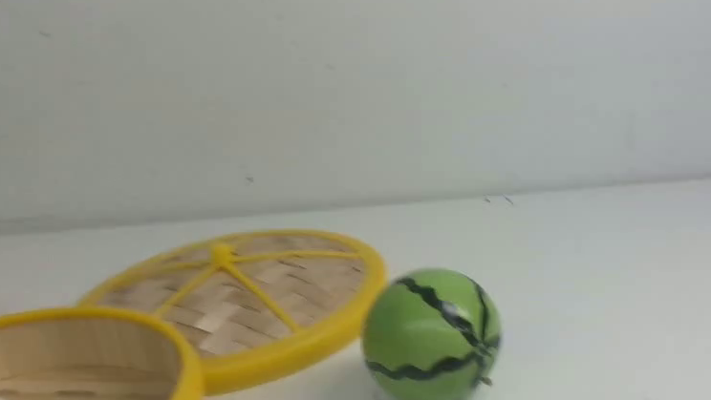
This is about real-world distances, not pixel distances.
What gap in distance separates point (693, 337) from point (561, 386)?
91 mm

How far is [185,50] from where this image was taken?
2.537ft

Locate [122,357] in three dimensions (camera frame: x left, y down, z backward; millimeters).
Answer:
(133, 91, -507)

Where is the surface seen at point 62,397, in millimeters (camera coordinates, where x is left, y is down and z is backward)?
(162, 111, -496)

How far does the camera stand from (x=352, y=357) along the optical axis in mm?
537

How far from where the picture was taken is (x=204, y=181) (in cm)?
81.9

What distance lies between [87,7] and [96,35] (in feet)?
0.079

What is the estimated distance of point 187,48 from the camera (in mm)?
773

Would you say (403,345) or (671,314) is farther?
(671,314)

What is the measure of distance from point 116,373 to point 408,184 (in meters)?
0.353

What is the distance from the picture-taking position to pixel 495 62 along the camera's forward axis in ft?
2.403

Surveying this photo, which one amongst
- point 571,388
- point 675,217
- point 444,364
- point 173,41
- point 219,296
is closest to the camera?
point 444,364

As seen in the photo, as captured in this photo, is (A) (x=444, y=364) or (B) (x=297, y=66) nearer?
(A) (x=444, y=364)

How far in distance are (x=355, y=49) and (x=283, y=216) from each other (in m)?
0.167

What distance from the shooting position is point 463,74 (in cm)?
74.0

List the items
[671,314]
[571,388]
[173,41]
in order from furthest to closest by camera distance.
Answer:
[173,41] → [671,314] → [571,388]

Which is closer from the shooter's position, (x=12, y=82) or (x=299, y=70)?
(x=299, y=70)

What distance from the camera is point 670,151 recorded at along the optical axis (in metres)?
0.738

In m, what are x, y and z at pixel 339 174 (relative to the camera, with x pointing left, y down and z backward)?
(0.014, -0.023, -0.793)

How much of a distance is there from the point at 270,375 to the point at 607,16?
0.403 metres

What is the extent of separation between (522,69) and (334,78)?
160 millimetres

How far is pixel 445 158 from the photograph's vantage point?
772mm

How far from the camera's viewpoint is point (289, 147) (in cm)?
79.3
